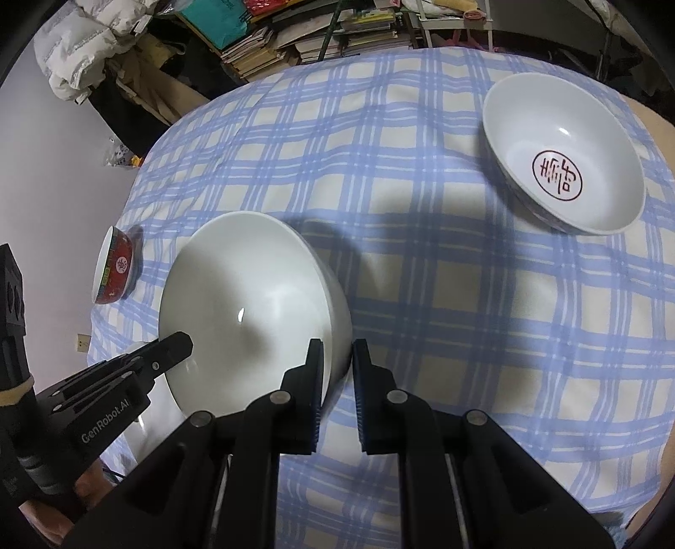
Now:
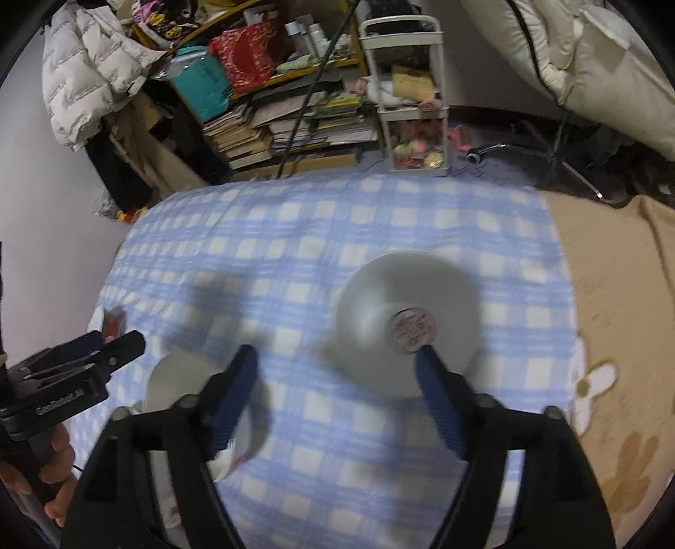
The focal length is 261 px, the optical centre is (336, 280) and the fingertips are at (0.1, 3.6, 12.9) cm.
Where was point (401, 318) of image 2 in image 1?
[542, 161]
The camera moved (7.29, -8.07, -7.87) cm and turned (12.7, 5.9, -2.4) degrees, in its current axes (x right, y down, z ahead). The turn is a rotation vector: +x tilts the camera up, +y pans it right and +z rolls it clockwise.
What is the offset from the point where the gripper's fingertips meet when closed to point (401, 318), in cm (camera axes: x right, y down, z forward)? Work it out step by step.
In image 1: (542, 161)
Lens distortion: too large to triangulate
Depth ≈ 22.9 cm
Right of the camera ≈ 5.9 cm
Down from the camera ≈ 3.4 cm
Offset = (right, down, depth) − fingertips = (5.9, 3.4, 22.9) − (0.1, 3.6, 12.9) = (5.8, -0.2, 10.0) cm
Is that point where the fingertips would close? no
